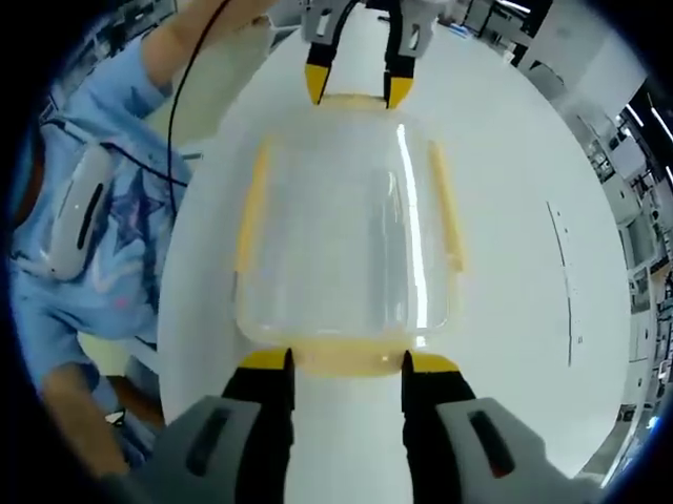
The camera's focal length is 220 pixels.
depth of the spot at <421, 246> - 21 centimetres.
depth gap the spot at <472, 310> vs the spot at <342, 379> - 3 centimetres.
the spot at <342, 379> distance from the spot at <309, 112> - 34 centimetres.
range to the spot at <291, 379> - 9 centimetres.
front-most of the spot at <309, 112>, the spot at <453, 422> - The spot at <453, 422>.
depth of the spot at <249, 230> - 21 centimetres.
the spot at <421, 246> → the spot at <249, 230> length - 17 centimetres.
